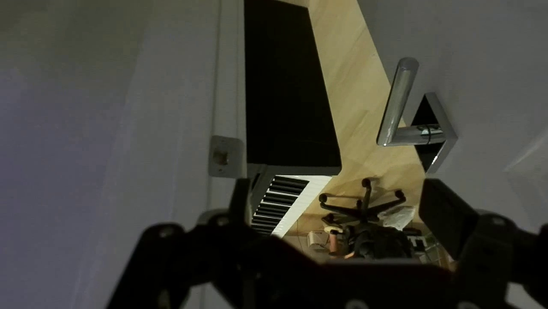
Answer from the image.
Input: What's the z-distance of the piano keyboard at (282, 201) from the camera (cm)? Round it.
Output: Approximately 90cm.
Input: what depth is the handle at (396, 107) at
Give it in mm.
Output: Approximately 302mm.
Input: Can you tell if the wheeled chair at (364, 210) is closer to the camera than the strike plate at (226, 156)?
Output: No.
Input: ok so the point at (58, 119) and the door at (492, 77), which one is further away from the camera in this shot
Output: The point at (58, 119).
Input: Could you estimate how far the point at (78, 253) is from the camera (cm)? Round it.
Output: Approximately 29cm.
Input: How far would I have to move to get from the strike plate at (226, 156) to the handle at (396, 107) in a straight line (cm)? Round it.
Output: Approximately 19cm.
